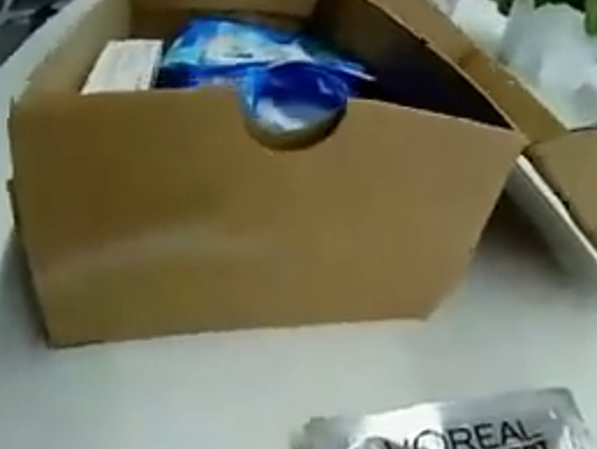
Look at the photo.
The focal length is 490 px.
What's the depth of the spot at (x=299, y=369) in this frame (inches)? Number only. 6.6
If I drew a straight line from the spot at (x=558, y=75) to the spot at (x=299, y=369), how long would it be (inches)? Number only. 24.9
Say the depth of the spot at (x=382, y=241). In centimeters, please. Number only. 16.5
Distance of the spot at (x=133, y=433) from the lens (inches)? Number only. 5.5
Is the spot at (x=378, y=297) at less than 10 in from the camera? Yes
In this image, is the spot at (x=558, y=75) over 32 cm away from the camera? Yes
